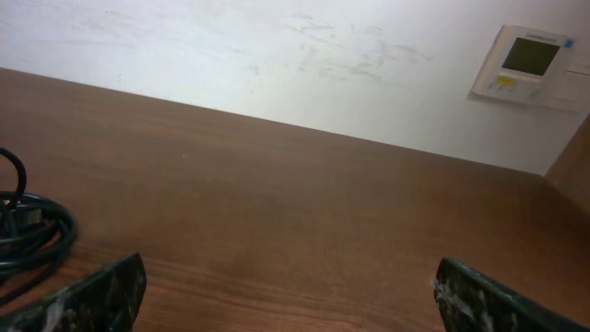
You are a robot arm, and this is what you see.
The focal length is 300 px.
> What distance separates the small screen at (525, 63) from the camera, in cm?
54.8 cm
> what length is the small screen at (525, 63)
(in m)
0.082 m
